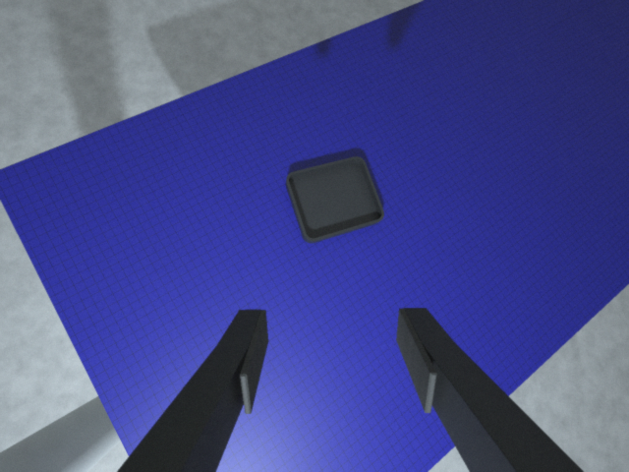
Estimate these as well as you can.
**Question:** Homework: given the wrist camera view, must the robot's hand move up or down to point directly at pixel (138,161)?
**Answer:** Up.

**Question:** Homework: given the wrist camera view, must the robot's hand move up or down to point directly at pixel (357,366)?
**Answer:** Down.

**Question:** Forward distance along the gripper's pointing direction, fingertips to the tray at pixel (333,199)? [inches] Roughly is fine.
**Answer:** Around 10 in.

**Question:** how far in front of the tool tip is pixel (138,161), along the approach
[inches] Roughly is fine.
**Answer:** Around 9 in.

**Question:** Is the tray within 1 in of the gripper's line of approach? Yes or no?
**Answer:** Yes.

